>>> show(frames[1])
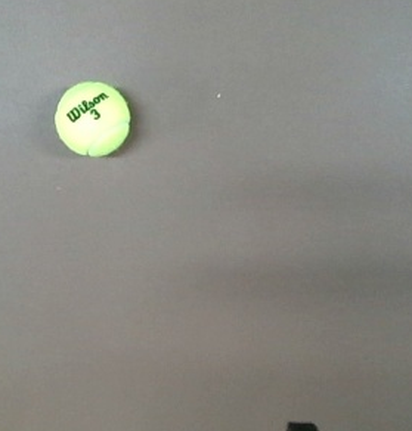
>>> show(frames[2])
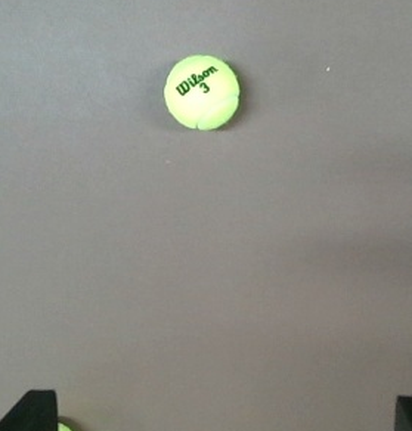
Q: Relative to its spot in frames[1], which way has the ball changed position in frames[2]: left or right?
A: right
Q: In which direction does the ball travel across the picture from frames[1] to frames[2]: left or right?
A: right
